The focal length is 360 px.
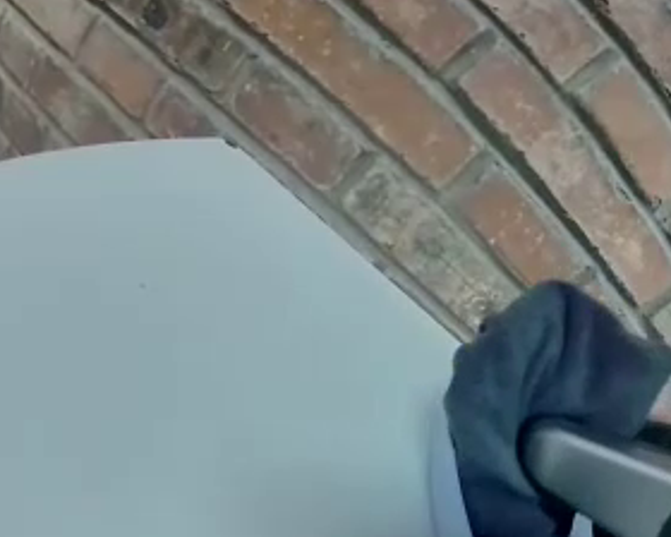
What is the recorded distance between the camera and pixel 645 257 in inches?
8.69

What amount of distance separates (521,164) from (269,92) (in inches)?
7.73

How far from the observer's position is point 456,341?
28.8cm

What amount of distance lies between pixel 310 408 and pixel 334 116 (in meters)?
0.216

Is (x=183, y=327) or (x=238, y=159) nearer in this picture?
(x=183, y=327)

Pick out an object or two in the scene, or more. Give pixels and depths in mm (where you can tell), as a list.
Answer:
- cloth [545,379]: 109 mm
- brick wall [439,34]

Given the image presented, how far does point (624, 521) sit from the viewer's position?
0.068 m

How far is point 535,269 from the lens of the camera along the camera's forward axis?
0.843 feet

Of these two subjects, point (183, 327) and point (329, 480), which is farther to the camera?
point (183, 327)

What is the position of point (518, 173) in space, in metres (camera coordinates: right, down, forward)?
(0.126, -0.076, 0.247)

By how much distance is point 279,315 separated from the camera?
0.628 feet

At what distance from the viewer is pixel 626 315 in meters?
0.235

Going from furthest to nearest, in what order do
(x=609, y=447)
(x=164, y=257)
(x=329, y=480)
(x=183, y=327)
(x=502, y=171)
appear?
(x=502, y=171)
(x=164, y=257)
(x=183, y=327)
(x=329, y=480)
(x=609, y=447)

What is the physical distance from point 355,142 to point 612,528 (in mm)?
285

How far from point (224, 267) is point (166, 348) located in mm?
63

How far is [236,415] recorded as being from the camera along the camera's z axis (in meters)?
0.132

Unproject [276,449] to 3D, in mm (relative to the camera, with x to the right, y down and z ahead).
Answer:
(-25, 65, 129)

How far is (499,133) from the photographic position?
0.245 m
